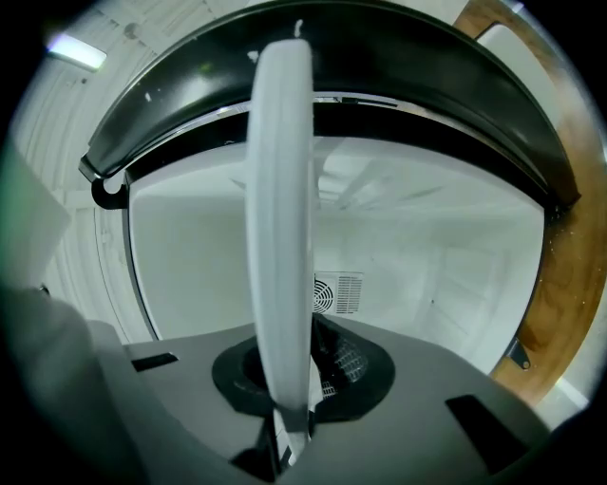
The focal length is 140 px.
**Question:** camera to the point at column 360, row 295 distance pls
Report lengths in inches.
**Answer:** 10.6

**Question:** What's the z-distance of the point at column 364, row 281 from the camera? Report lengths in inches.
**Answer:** 10.4

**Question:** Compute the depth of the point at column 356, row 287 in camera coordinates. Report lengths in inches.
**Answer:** 10.5

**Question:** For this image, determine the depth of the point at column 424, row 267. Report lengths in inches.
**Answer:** 9.4

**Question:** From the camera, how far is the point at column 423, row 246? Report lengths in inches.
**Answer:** 9.3

